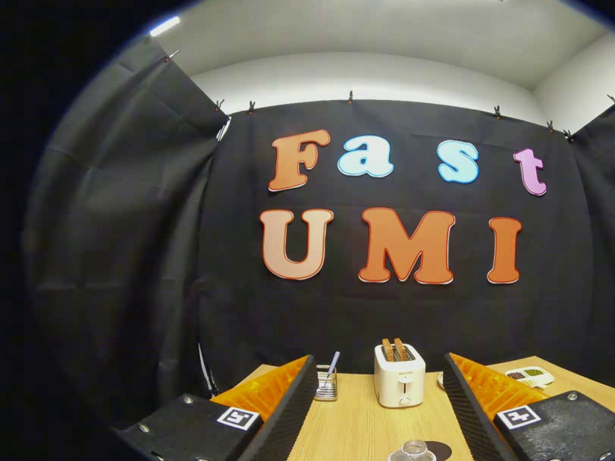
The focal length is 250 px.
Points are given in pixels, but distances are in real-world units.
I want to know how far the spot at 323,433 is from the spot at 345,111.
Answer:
Approx. 144.0 centimetres
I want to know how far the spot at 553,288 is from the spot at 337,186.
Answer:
Approx. 109.8 centimetres
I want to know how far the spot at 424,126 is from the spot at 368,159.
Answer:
Approx. 36.8 centimetres
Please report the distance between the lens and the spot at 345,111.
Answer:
Approx. 113.3 centimetres
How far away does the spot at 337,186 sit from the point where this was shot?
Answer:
Approx. 98.2 centimetres
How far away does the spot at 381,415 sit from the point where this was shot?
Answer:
Approx. 42.5 centimetres
